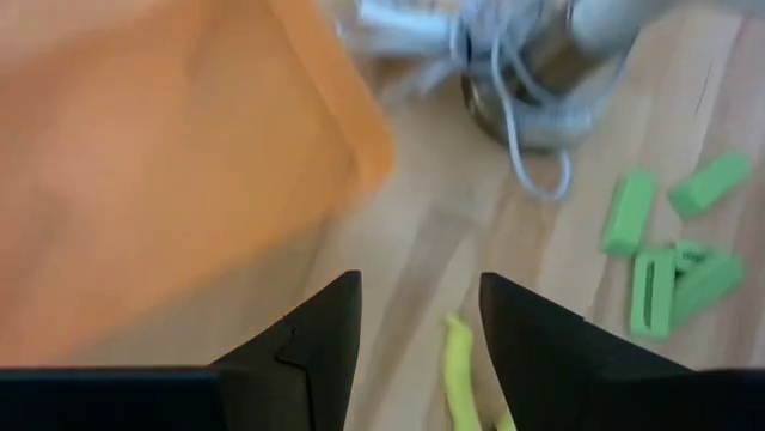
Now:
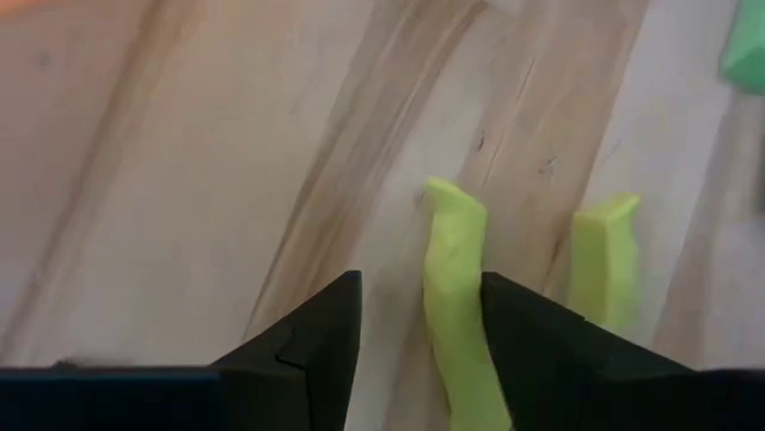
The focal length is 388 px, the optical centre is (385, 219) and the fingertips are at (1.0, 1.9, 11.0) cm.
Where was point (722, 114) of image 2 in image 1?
[602, 270]
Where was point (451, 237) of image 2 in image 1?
[455, 344]
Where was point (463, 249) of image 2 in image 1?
[460, 352]
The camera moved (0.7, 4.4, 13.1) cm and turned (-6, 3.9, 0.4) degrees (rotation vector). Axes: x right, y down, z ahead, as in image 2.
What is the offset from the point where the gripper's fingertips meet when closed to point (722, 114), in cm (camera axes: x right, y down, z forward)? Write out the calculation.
Match in image 1: (602, 270)
Lens distortion: small
Without the rotation = (602, 270) rotated by (6, -3.9, -0.4) degrees = (567, 227)
Disparity in x = 567 − 722 = -155 px
Pixels from centre = 567 − 385 = 182 px
Depth = (focal length × move right − pixels from centre × move ahead) ÷ disparity = (388 × 0.7 − 182 × 13.1) ÷ (-155) = (271.6 − 2384.2) ÷ (-155) = -2112.6 ÷ (-155) = 13.6 cm
Right of the camera ≈ 12.0 cm
Down from the camera ≈ -3.7 cm
Offset = (right, down, depth) − fingertips = (12.0, -3.7, 13.6) − (1.0, 1.9, 11.0) = (11.0, -5.6, 2.6) cm
Between the fingers? no
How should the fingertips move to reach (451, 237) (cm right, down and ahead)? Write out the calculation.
Match in image 1: (455, 344)
Lens distortion: small
Without the rotation = (455, 344) rotated by (6, -3.9, -0.4) degrees = (427, 299)
Disparity in y = 299 − 237 = 62 px
Pixels from centre = 299 − 219 = 80 px
Depth = (focal length × move down − pixels from centre × move ahead) ÷ disparity = (388 × 4.4 − 80 × 13.1) ÷ 62 = (1707.2 − 1048) ÷ 62 = 659.2 ÷ 62 = 10.6 cm
Right of the camera = (x − centre x) × depth ÷ focal length = (451 − 385) × 10.6 ÷ 388 = 1.8 cm
Down from the camera = (y − centre y) × depth ÷ focal length = (237 − 219) × 10.6 ÷ 388 = 0.5 cm
Offset = (right, down, depth) − fingertips = (1.8, 0.5, 10.6) − (1.0, 1.9, 11.0) = (0.8, -1.4, -0.4) cm
Between the fingers? maybe
